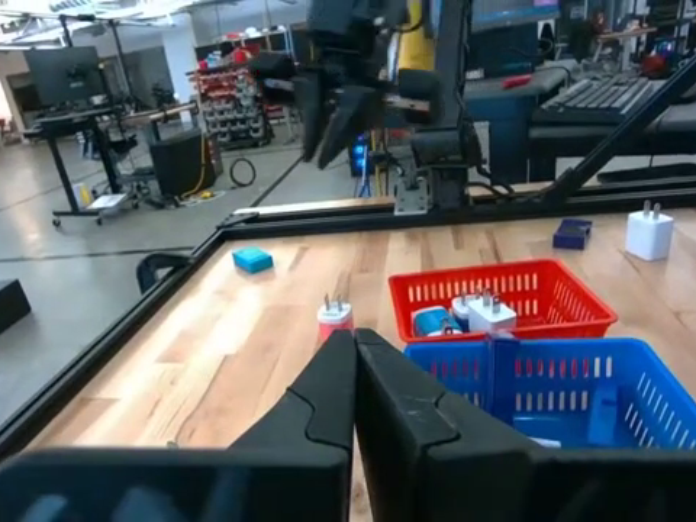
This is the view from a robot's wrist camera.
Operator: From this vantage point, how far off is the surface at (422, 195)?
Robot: 0.76 m
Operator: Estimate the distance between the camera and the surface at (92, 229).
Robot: 3.73 m
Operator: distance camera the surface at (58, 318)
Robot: 2.38 m
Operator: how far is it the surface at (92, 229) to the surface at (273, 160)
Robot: 1.91 m
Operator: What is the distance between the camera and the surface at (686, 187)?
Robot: 0.68 m
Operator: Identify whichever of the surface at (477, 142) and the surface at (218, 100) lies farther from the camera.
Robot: the surface at (218, 100)
